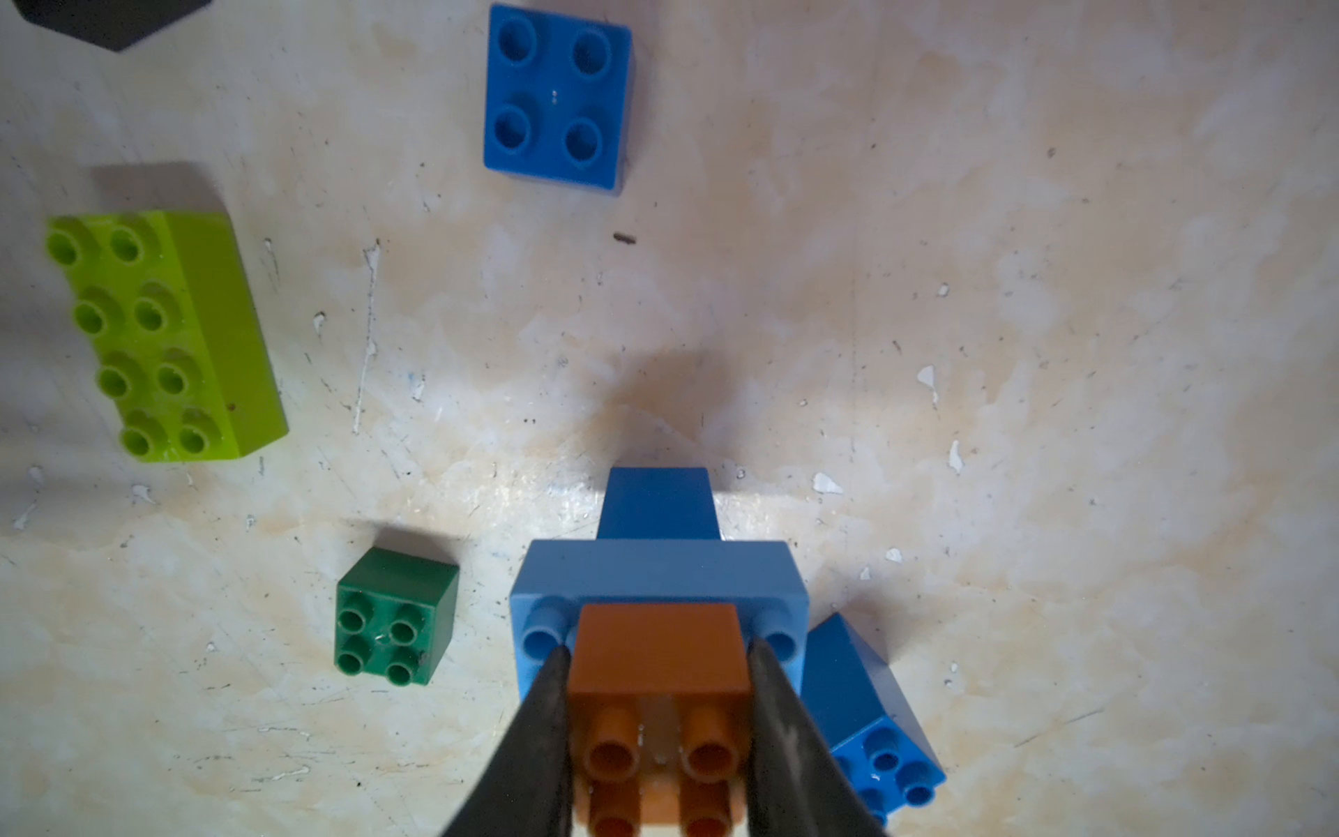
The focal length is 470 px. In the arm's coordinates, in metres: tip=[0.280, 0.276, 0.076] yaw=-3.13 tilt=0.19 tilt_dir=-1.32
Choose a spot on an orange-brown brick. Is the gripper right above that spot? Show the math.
Orange-brown brick: pixel (659, 637)
Going straight down, the gripper lands at: (657, 670)
Error right in the picture: about 0.000 m
Error up in the picture: about 0.012 m
Picture right, in the arm's axes = (cos(yaw), sin(yaw)) = (cos(-3.13), sin(-3.13)) = (-1.000, -0.012)
Picture up, in the arm's axes = (-sin(yaw), cos(yaw)) = (0.012, -1.000)
Move = error right * picture right + error up * picture up = 0.000 * (-1.000, -0.012) + 0.012 * (0.012, -1.000) = (0.000, -0.012) m
Target = tip + move = (0.280, 0.276) + (0.000, -0.012) = (0.280, 0.264) m
Length of the move = sqrt(0.000^2 + (-0.012)^2) = 0.012 m
Lined up (within 0.02 m)? 0.012 < 0.02, so yes
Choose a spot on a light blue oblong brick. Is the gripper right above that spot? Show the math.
Light blue oblong brick: pixel (655, 572)
Going straight down, the gripper lands at: (657, 670)
Error right in the picture: about -0.001 m
Error up in the picture: about 0.013 m
Picture right, in the arm's axes = (cos(yaw), sin(yaw)) = (cos(-3.13), sin(-3.13)) = (-1.000, -0.012)
Picture up, in the arm's axes = (-sin(yaw), cos(yaw)) = (0.012, -1.000)
Move = error right * picture right + error up * picture up = -0.001 * (-1.000, -0.012) + 0.013 * (0.012, -1.000) = (0.001, -0.013) m
Target = tip + move = (0.280, 0.276) + (0.001, -0.013) = (0.281, 0.263) m
Length of the move = sqrt(0.001^2 + (-0.013)^2) = 0.013 m
Lined up (within 0.02 m)? 0.013 < 0.02, so yes
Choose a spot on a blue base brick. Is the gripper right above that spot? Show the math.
Blue base brick: pixel (657, 503)
Going straight down, the gripper lands at: (657, 670)
Error right in the picture: about -0.003 m
Error up in the picture: about 0.012 m
Picture right, in the arm's axes = (cos(yaw), sin(yaw)) = (cos(-3.13), sin(-3.13)) = (-1.000, -0.012)
Picture up, in the arm's axes = (-sin(yaw), cos(yaw)) = (0.012, -1.000)
Move = error right * picture right + error up * picture up = -0.003 * (-1.000, -0.012) + 0.012 * (0.012, -1.000) = (0.003, -0.012) m
Target = tip + move = (0.280, 0.276) + (0.003, -0.012) = (0.283, 0.264) m
Length of the move = sqrt(0.003^2 + (-0.012)^2) = 0.012 m
Lined up (within 0.02 m)? 0.012 < 0.02, so yes
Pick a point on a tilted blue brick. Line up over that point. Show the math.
Tilted blue brick: pixel (861, 696)
Going straight down, the gripper lands at: (657, 670)
Error right in the picture: about 0.060 m
Error up in the picture: about -0.043 m
Picture right, in the arm's axes = (cos(yaw), sin(yaw)) = (cos(-3.13), sin(-3.13)) = (-1.000, -0.012)
Picture up, in the arm's axes = (-sin(yaw), cos(yaw)) = (0.012, -1.000)
Move = error right * picture right + error up * picture up = 0.060 * (-1.000, -0.012) + (-0.043) * (0.012, -1.000) = (-0.061, 0.042) m
Target = tip + move = (0.280, 0.276) + (-0.061, 0.042) = (0.219, 0.318) m
Length of the move = sqrt((-0.061)^2 + 0.042^2) = 0.074 m
Lined up already (within 0.02 m)? 0.074 >= 0.02, so no
